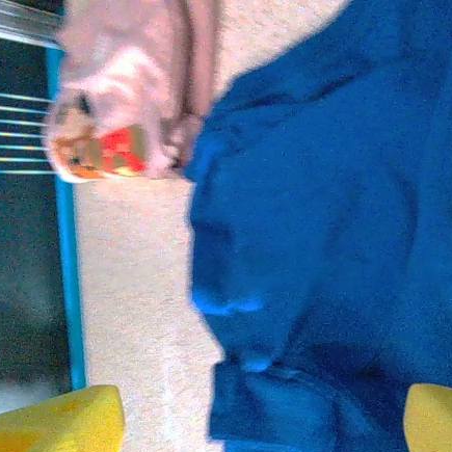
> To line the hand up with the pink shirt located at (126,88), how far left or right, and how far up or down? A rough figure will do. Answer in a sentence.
Aligning the claw with the pink shirt located at (126,88) in the end effector's frame takes 12 cm to the left and 4 cm up.
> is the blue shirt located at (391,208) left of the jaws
No.
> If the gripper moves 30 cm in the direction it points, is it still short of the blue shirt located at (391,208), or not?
No.
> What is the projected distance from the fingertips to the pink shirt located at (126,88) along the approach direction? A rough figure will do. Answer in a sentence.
The gripper's remaining advance to be level with the pink shirt located at (126,88) is 31 cm.
